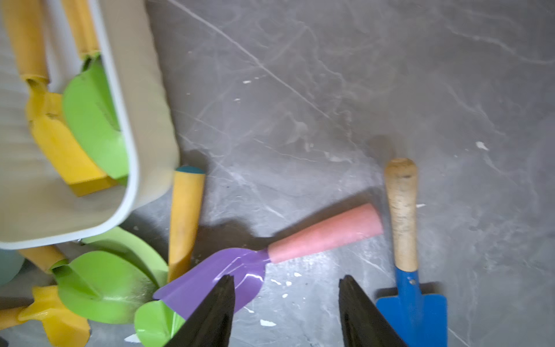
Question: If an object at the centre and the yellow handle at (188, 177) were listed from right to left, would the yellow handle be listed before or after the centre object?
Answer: After

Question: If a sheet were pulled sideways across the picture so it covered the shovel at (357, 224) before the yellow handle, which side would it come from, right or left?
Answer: Right

